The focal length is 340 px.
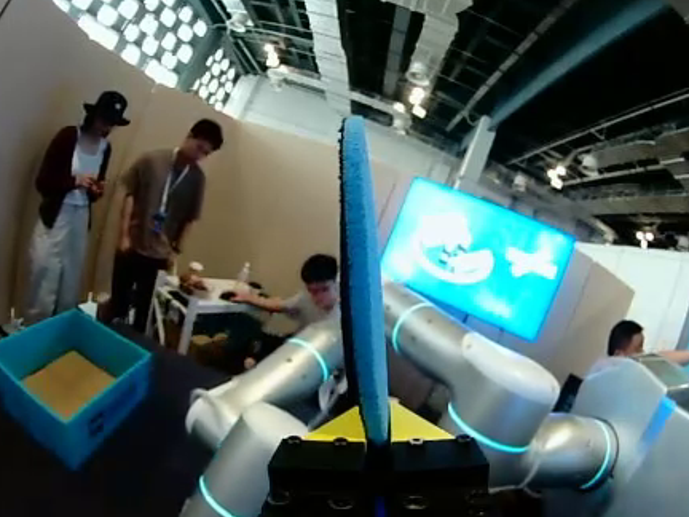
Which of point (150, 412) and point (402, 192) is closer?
point (150, 412)

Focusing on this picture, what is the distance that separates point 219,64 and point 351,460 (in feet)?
24.305

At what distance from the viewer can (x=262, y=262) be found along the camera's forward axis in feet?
8.352

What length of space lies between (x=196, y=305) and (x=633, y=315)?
11.239 feet

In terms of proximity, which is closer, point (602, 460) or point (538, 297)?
point (602, 460)

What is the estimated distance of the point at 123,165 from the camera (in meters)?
2.046

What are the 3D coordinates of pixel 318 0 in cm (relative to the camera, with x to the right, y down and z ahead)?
(-46.5, -347.9, 358.2)

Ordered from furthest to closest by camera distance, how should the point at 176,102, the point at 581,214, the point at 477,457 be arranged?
the point at 581,214, the point at 176,102, the point at 477,457

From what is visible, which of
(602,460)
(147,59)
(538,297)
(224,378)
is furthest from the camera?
(147,59)

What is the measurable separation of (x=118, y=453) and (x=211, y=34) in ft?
22.255

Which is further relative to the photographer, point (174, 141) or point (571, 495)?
point (174, 141)

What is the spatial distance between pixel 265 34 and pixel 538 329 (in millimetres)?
6499

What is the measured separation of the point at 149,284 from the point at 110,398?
1.505 meters

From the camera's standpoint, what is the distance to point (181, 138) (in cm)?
234.9

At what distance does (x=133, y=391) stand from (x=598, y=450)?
3.167 ft

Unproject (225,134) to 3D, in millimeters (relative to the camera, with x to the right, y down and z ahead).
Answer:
(-1014, -1035, 2584)

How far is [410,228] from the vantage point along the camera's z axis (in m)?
1.996

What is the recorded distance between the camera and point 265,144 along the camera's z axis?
2.530 meters

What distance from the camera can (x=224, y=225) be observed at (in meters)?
2.593

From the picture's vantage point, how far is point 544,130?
4.923 meters

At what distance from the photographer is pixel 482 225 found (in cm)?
180.3

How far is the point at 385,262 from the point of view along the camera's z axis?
2.075 metres

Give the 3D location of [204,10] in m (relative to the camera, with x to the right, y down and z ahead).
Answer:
(-2.617, -4.397, 4.424)
